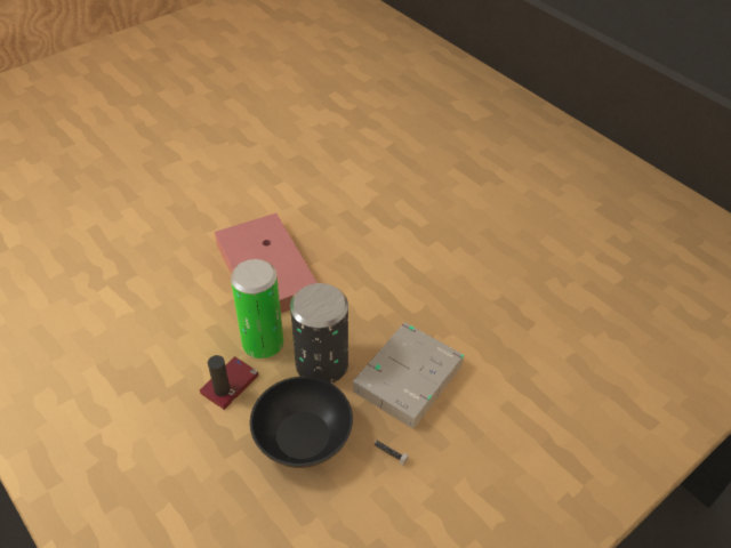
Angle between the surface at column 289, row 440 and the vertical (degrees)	90
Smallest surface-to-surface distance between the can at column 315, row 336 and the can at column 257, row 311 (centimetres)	2
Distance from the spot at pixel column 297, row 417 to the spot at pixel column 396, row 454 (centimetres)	13
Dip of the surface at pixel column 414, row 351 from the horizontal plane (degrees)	0
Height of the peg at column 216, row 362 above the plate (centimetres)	6
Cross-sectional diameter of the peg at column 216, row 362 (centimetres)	2
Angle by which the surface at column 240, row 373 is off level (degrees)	0
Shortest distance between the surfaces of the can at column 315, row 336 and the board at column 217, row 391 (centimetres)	5
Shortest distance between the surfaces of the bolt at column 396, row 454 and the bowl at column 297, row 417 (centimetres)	3
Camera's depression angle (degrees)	48
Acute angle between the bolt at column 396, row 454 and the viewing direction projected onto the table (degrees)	58
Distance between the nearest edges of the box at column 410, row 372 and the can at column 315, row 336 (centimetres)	2
